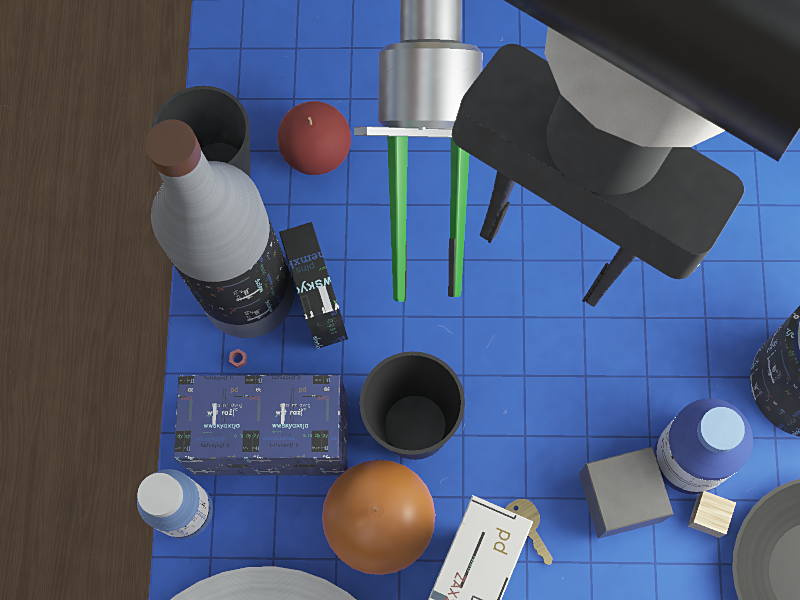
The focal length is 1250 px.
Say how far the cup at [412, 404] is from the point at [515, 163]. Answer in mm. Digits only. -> 477
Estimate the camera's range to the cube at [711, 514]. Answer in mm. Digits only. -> 934
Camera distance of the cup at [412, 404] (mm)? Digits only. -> 989
